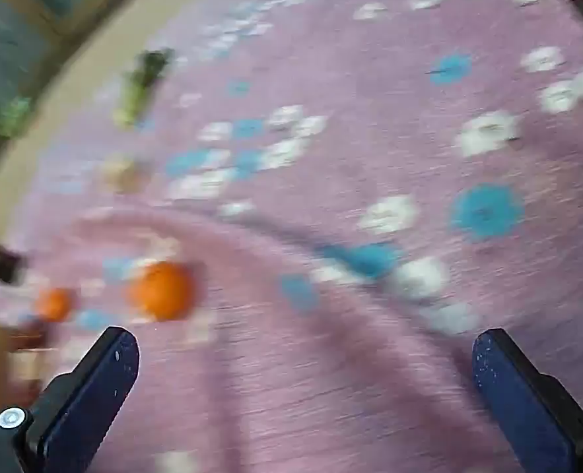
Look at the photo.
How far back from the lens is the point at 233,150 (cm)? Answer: 28.8
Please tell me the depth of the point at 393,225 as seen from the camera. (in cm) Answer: 17.3
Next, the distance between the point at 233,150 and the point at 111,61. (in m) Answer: 1.268
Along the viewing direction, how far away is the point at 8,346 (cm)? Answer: 40.7
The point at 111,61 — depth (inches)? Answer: 49.3
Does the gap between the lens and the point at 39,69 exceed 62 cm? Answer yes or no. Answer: Yes.
